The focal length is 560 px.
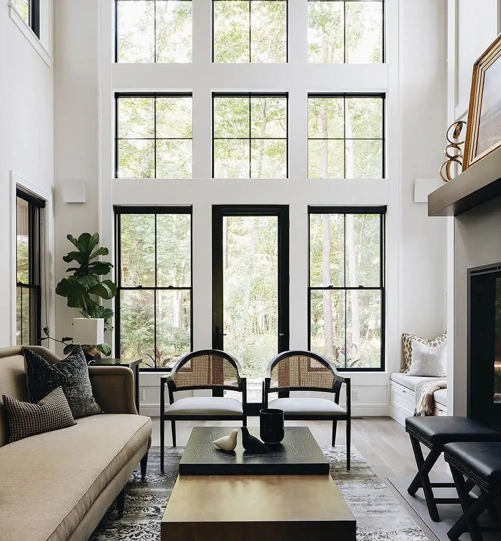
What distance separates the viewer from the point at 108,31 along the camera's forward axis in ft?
18.9

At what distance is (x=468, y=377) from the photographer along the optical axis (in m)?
3.50

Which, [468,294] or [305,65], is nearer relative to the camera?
[468,294]

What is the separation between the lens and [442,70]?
5.80 metres

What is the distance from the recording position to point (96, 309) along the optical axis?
5.32 m

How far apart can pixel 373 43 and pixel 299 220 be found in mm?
2032

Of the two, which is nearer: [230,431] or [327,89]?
[230,431]

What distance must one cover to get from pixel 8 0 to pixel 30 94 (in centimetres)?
82

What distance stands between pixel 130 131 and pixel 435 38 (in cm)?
329

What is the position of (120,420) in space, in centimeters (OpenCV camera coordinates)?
(-79, 91, 345)

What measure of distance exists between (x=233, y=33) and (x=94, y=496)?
193 inches

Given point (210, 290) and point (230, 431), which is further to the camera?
point (210, 290)

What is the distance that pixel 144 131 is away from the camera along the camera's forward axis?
583cm

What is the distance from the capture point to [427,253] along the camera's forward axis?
5758 mm

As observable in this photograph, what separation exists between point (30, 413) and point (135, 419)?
2.32ft

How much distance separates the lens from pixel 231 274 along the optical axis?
5820 millimetres

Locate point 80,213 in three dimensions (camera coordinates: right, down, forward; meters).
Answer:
(-1.71, -0.58, 5.68)

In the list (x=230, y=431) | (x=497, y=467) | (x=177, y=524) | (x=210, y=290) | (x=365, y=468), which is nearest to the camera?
(x=177, y=524)

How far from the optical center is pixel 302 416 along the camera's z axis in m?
3.97

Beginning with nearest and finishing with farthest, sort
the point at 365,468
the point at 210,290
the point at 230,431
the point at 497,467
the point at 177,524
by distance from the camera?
the point at 177,524 < the point at 497,467 < the point at 230,431 < the point at 365,468 < the point at 210,290

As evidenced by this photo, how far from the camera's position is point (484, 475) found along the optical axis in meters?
2.39

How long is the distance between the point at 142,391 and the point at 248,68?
11.3 feet

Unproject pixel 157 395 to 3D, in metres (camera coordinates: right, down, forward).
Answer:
(-0.94, 1.26, 5.68)
